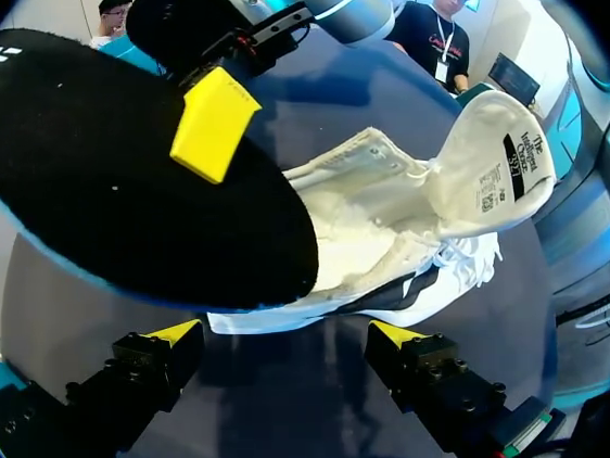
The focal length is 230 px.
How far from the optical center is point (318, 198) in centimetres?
14.8

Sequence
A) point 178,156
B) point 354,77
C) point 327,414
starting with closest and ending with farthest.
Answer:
point 178,156 < point 327,414 < point 354,77

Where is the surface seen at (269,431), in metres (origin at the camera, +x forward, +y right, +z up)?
(0.127, -0.024, -0.159)

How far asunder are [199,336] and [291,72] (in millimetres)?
461

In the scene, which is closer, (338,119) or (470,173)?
(470,173)

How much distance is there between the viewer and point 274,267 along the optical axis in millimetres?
79

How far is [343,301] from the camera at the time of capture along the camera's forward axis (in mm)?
100

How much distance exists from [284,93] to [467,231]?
13.42 inches

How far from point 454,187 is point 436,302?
90mm

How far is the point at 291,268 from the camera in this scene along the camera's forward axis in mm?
88

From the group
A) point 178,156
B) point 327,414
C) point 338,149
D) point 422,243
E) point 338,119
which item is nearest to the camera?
point 178,156

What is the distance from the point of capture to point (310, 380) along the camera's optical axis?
0.497ft

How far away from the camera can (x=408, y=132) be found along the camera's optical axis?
0.31 m

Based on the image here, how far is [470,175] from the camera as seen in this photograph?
104 millimetres

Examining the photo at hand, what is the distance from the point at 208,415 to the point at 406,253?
0.607 feet

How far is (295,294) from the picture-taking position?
0.272 ft

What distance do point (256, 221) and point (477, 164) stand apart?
0.390ft

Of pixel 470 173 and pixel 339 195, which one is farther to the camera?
pixel 339 195

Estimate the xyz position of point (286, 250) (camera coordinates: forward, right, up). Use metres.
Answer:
(0.090, -0.007, -0.008)

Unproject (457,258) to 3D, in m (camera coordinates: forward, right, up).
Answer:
(0.140, 0.112, -0.020)

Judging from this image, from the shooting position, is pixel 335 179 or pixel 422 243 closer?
pixel 422 243

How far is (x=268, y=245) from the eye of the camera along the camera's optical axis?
0.270 feet

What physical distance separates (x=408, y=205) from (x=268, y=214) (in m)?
0.11
